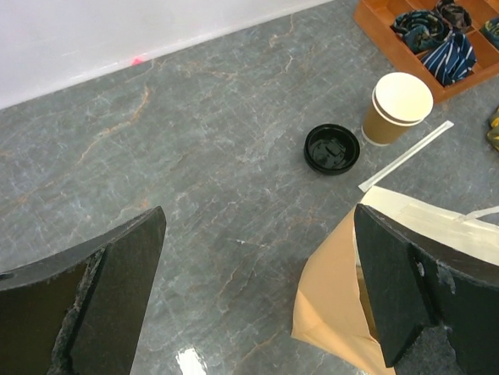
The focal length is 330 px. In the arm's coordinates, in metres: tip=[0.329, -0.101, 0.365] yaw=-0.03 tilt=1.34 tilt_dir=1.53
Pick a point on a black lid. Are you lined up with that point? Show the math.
Black lid: at (331, 146)
Going straight down, the gripper lands at: (247, 298)
Error right in the picture ≈ 0.137 m
Error up in the picture ≈ 0.240 m
Picture right, in the arm's axes = (cos(yaw), sin(yaw)) = (cos(-0.03), sin(-0.03)) = (1.000, -0.030)
Picture up, in the arm's axes = (-sin(yaw), cos(yaw)) = (0.030, 1.000)
Move = error right × picture right + error up × picture up = 0.137 × (1.000, -0.030) + 0.240 × (0.030, 1.000) = (0.144, 0.236) m
Target = tip + move = (0.329, -0.101) + (0.144, 0.236) = (0.473, 0.135) m
Distance to move = √(0.144² + 0.236²) = 0.276 m
Lined up (within 0.02 m)? 0.276 ≥ 0.02, so no
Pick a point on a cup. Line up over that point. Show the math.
Cup: at (401, 98)
Going straight down, the gripper lands at: (247, 298)
Error right in the picture ≈ 0.226 m
Error up in the picture ≈ 0.273 m
Picture right, in the arm's axes = (cos(yaw), sin(yaw)) = (cos(-0.03), sin(-0.03)) = (1.000, -0.030)
Picture up, in the arm's axes = (-sin(yaw), cos(yaw)) = (0.030, 1.000)
Move = error right × picture right + error up × picture up = 0.226 × (1.000, -0.030) + 0.273 × (0.030, 1.000) = (0.234, 0.266) m
Target = tip + move = (0.329, -0.101) + (0.234, 0.266) = (0.563, 0.165) m
Distance to move = √(0.234² + 0.266²) = 0.354 m
Lined up before the move (within 0.02 m)? 0.354 ≥ 0.02, so no
